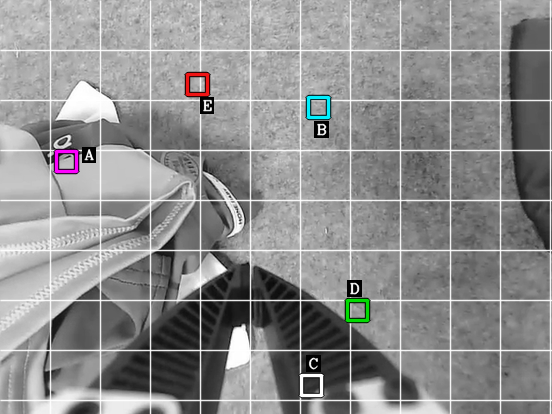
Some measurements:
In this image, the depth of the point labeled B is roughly 0.284 m.
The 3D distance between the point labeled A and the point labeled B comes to 0.169 m.
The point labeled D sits 0.267 m from the camera.
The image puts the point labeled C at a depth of 0.080 m.
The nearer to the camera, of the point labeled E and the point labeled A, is the point labeled A.
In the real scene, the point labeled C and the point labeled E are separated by 0.263 m, point to point.
